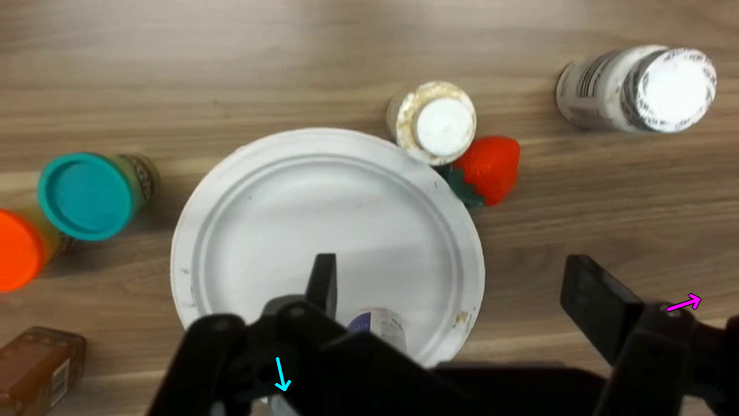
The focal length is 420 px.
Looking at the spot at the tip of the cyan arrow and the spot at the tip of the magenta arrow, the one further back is the spot at the tip of the magenta arrow.
